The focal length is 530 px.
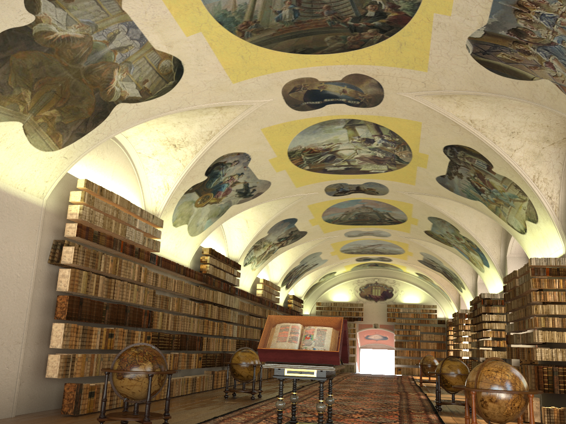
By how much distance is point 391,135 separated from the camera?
14953mm

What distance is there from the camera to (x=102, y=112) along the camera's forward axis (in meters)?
11.0

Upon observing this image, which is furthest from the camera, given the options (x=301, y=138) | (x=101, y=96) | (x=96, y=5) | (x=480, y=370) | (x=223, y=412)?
(x=301, y=138)

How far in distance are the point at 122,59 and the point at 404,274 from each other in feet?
104

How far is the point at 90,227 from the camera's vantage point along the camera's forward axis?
39.2 feet

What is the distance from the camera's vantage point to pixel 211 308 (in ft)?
61.8

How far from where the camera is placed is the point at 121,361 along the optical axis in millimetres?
8910

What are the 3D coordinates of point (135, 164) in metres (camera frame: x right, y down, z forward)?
(-4.05, -1.32, 14.84)

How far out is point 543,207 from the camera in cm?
1323

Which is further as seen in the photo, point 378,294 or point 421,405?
point 378,294

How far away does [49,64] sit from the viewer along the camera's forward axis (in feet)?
30.3

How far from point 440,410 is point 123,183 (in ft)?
33.6

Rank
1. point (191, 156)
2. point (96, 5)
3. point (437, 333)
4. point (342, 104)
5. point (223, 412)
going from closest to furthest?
point (96, 5) → point (223, 412) → point (342, 104) → point (191, 156) → point (437, 333)

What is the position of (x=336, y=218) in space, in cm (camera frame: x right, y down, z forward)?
(244, 29, 2452)

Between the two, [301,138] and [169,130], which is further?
[301,138]

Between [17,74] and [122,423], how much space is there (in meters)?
6.20

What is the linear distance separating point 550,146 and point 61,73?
10.7m

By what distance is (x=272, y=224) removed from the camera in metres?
22.4

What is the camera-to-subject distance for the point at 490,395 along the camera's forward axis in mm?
7587

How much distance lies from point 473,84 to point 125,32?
22.4 ft

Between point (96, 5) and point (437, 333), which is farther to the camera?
point (437, 333)

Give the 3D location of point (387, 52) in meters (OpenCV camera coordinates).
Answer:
(2.13, -3.23, 10.92)

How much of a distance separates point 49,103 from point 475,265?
63.5 ft
